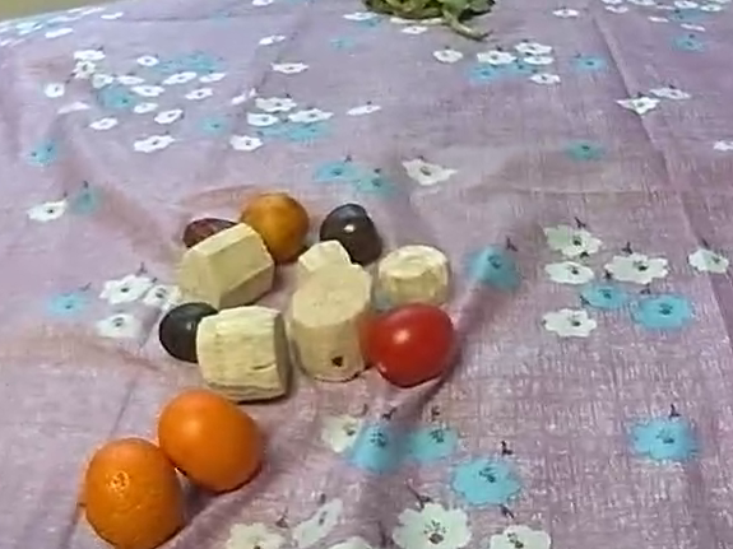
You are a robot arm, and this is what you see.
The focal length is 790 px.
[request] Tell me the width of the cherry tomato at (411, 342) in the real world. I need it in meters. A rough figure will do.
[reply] I'd put it at 0.03 meters.
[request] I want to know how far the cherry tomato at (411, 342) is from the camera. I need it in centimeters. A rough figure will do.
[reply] 28 centimeters or so.
